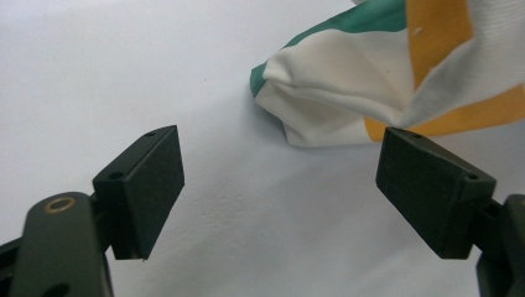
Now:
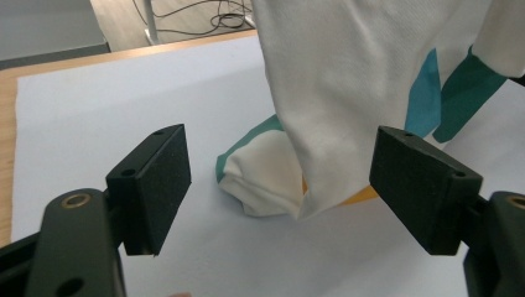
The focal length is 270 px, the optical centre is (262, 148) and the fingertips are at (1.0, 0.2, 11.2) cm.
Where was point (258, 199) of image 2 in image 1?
[308, 120]
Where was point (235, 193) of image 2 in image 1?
[277, 112]
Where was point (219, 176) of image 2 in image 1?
[256, 87]
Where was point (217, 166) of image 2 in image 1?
[251, 80]
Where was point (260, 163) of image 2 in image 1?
[320, 58]
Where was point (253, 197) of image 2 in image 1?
[302, 116]
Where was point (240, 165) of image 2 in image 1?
[289, 64]
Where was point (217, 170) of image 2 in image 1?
[252, 83]
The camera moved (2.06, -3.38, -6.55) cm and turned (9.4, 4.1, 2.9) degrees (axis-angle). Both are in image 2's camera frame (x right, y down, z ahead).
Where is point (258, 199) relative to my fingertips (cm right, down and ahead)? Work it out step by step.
In image 1: (308, 120)
Lens distortion: small
Corrected for the turn = (308, 120) rotated by (-9.4, -4.1, -2.9) degrees = (288, 163)
Parallax in y = 163 − 199 = -36 px
Pixels from centre = 163 − 148 = 15 px
Depth = (focal length × move down − pixels from centre × move ahead) ÷ parallax = (270 × (-3.38) − 15 × (-6.55)) ÷ (-36) = (-912.6 − (-98.25)) ÷ (-36) = -814.35 ÷ (-36) = 22.6 cm
Right of the camera = (x − centre x) × depth ÷ focal length = (258 − 262) × 22.6 ÷ 270 = -0.3 cm
Down from the camera = (y − centre y) × depth ÷ focal length = (199 − 148) × 22.6 ÷ 270 = 4.3 cm
Offset = (right, down, depth) − fingertips = (-0.3, 4.3, 22.6) − (1.0, 0.2, 11.2) = (-1.3, 4.1, 11.4) cm
Between the fingers? no
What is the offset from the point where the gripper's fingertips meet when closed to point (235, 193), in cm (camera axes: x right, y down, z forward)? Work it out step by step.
In image 1: (277, 112)
Lens distortion: small
Corrected for the turn = (277, 112) rotated by (-9.4, -4.1, -2.9) degrees = (257, 156)
Parallax in y = 156 − 193 = -37 px
Pixels from centre = 156 − 148 = 8 px
Depth = (focal length × move down − pixels from centre × move ahead) ÷ parallax = (270 × (-3.38) − 8 × (-6.55)) ÷ (-37) = (-912.6 − (-52.4)) ÷ (-37) = -860.2 ÷ (-37) = 23.2 cm
Right of the camera = (x − centre x) × depth ÷ focal length = (235 − 262) × 23.2 ÷ 270 = -2.3 cm
Down from the camera = (y − centre y) × depth ÷ focal length = (193 − 148) × 23.2 ÷ 270 = 3.9 cm
Offset = (right, down, depth) − fingertips = (-2.3, 3.9, 23.2) − (1.0, 0.2, 11.2) = (-3.3, 3.7, 12.0) cm
Between the fingers? no
